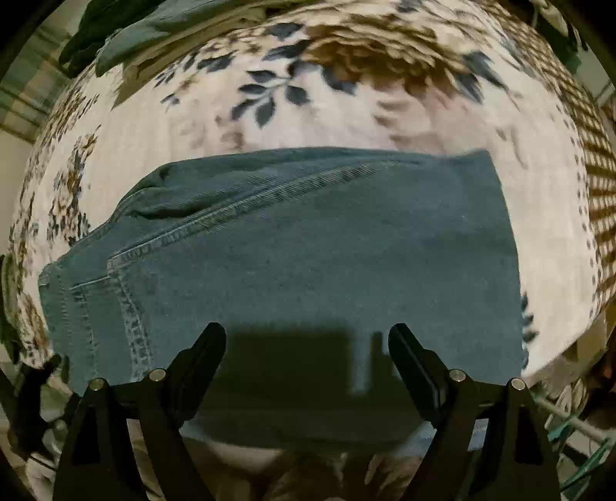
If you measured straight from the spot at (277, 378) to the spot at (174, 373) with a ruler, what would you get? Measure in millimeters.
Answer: approximately 97 millimeters
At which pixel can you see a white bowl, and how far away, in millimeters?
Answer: There isn't a white bowl in this view.
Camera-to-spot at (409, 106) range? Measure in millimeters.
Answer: approximately 154 millimeters
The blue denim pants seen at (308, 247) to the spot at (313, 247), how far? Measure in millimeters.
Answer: approximately 3 millimeters
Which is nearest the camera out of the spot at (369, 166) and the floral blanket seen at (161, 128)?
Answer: the spot at (369, 166)
